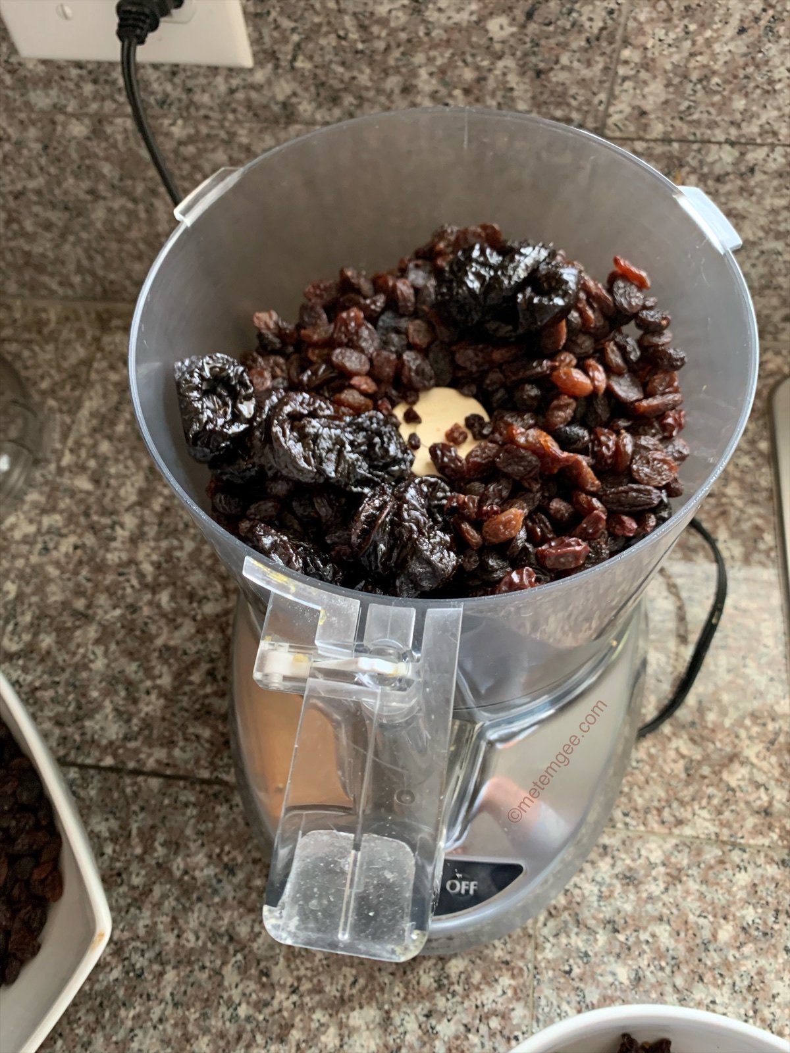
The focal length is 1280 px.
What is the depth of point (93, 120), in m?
0.487
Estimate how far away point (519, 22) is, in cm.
44.3
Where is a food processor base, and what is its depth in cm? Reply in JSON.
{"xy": [489, 782], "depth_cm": 42.6}
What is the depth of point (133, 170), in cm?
50.5
